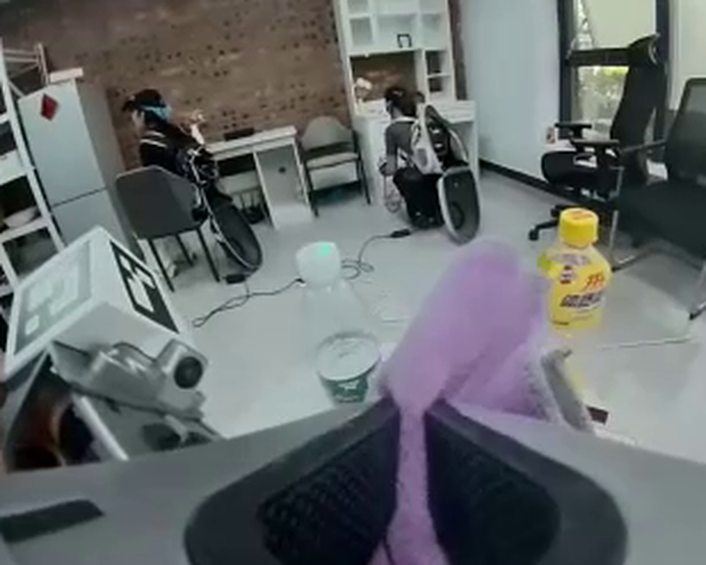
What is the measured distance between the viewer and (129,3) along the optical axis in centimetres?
225.9

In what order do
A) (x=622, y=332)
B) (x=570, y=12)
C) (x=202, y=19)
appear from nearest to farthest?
1. (x=622, y=332)
2. (x=570, y=12)
3. (x=202, y=19)

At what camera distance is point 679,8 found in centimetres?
107.5

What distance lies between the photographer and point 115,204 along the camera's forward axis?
8.334ft

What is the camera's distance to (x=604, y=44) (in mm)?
1751

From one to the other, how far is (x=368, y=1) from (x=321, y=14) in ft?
1.64

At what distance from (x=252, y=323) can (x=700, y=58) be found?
3.02 m

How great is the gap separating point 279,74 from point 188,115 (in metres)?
0.93

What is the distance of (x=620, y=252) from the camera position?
158.1 centimetres

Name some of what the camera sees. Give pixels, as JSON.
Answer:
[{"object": "purple cloth", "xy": [455, 344]}]

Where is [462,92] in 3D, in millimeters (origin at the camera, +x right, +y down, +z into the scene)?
(1122, -2001, 3160)

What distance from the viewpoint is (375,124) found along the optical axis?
2.65 m

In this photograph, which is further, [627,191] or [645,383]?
[627,191]

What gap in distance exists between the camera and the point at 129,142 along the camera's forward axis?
2.86 meters

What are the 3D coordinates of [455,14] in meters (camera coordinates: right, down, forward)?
(0.969, -2.706, 2.754)

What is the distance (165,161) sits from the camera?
1.92 m

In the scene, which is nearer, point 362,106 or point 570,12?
point 570,12

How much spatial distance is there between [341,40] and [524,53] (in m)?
1.61
